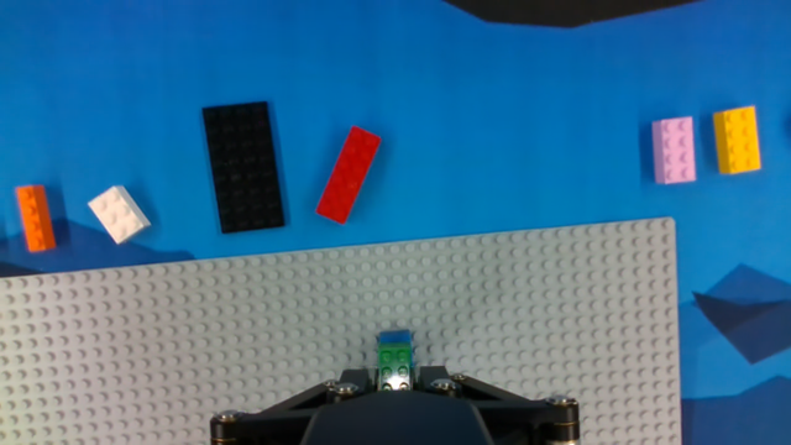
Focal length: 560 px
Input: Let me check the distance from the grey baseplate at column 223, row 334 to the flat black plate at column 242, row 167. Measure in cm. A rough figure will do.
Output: 9 cm
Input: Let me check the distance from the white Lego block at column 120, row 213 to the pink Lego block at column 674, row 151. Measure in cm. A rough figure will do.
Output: 28 cm
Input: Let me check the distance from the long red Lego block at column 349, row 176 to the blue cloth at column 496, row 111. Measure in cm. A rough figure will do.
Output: 8 cm
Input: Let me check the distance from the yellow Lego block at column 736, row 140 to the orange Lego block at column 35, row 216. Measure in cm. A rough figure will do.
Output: 35 cm
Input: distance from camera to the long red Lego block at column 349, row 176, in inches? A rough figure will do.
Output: 11 in
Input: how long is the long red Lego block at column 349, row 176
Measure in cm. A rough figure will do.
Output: 5 cm
